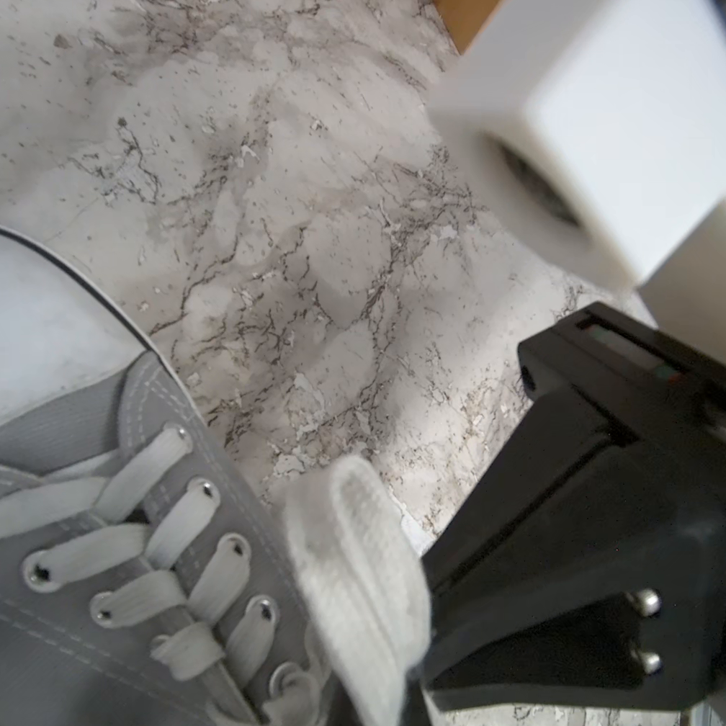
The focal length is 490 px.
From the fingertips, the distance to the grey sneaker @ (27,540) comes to 8.1cm.
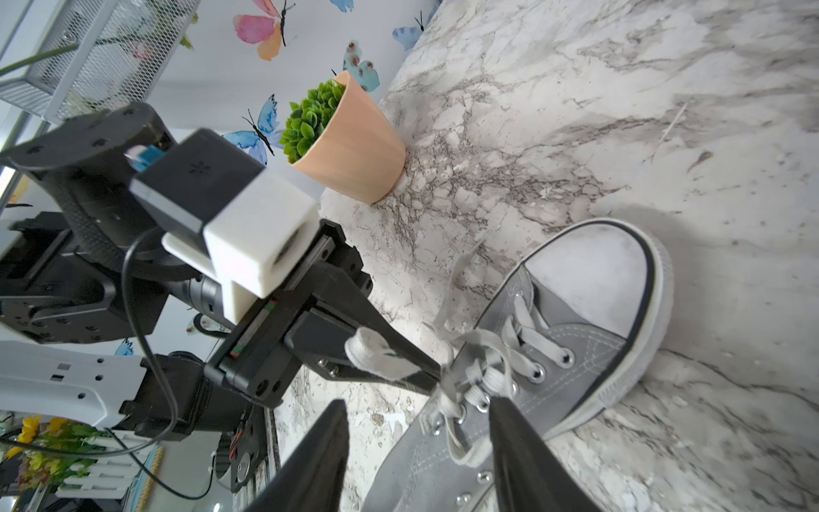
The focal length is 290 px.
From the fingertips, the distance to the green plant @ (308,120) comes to 38.1cm.
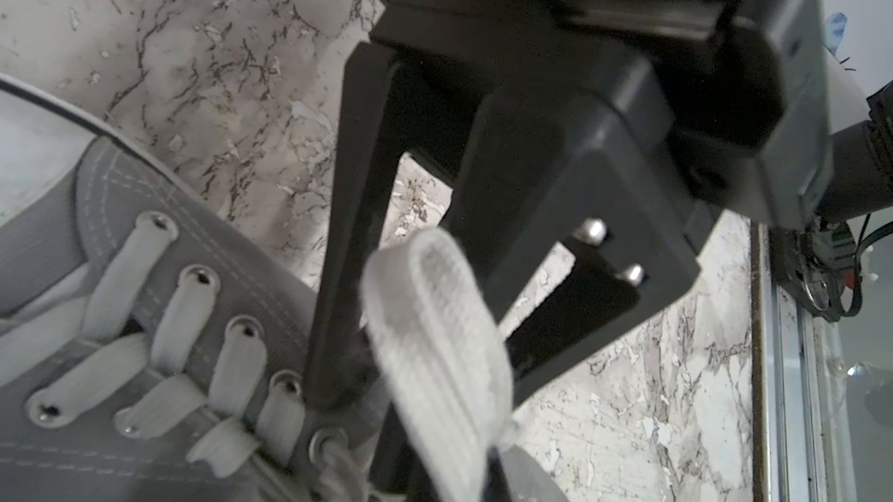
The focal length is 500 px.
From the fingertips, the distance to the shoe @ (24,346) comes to 8.9cm.
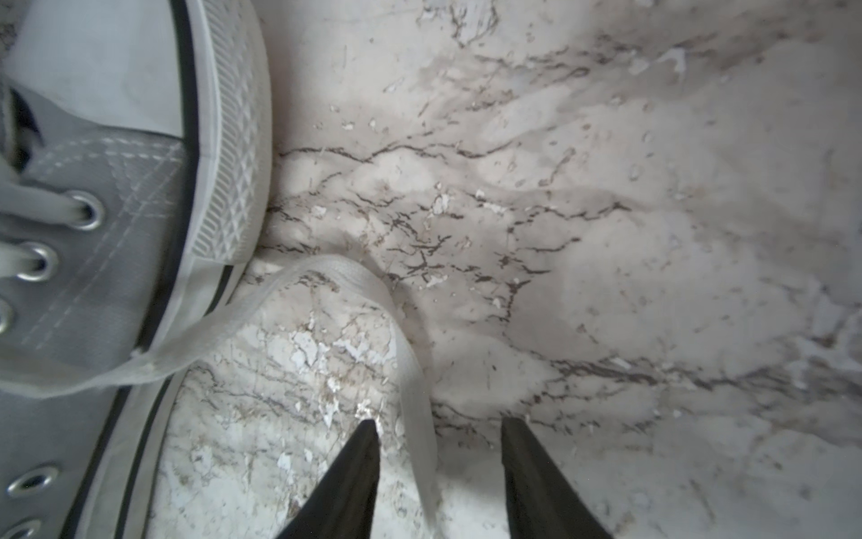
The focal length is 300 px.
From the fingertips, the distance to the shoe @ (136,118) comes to 11.8cm.
